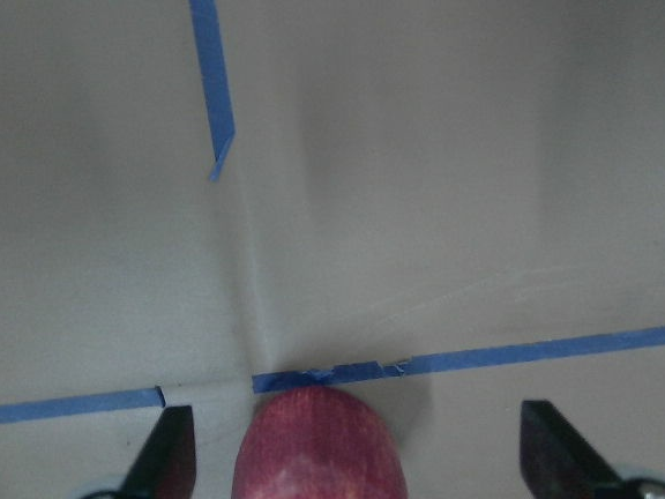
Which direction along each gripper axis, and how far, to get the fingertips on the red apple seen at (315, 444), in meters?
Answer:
0.011 m left; 0.035 m down; 0.047 m forward
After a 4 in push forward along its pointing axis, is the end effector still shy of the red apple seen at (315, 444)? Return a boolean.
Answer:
False
